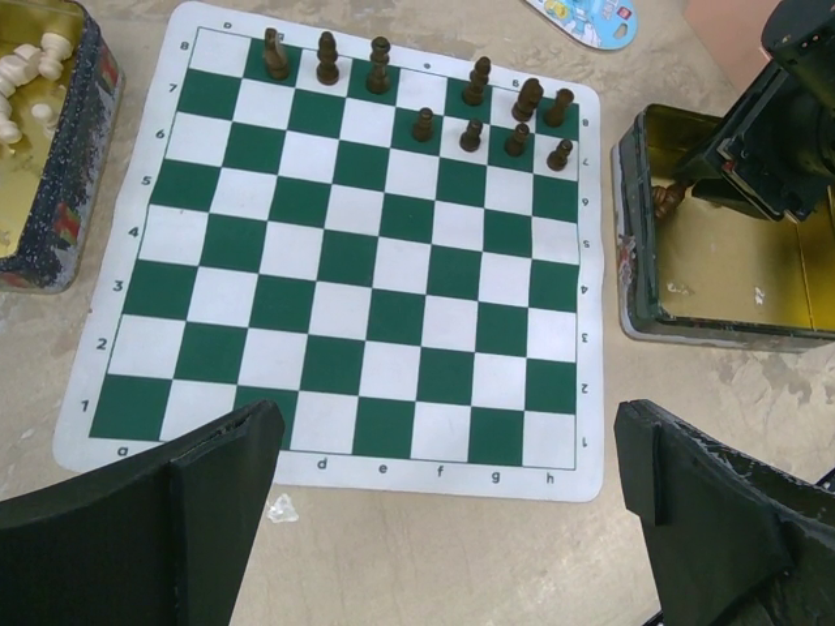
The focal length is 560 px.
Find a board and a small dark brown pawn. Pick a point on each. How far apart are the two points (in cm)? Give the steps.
Board: at (351, 274), depth ≈ 38.0 cm
Small dark brown pawn: at (470, 137), depth ≈ 41.8 cm
Gap in the image plane ≈ 13.2 cm
Depth gap = 41.8 - 38.0 = 3.8 cm
Total distance = √(gap in the image plane² + depth gap²) = √(13.2² + 3.8²) = 13.7 cm
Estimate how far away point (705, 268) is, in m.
0.448
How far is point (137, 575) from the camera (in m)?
0.085
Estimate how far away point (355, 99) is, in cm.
41.9
